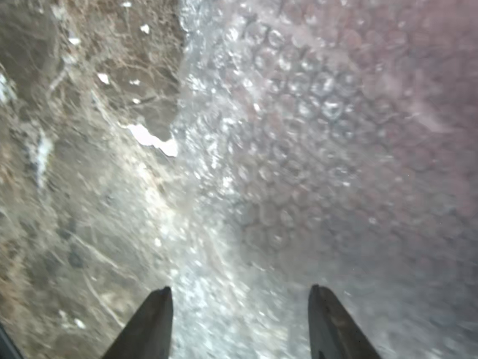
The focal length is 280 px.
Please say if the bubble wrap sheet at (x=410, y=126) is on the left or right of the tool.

Right.

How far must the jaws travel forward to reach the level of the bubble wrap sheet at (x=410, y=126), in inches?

Around 2.3 inches.

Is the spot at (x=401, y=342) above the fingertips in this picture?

No.

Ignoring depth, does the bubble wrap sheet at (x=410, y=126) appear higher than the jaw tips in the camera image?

Yes.

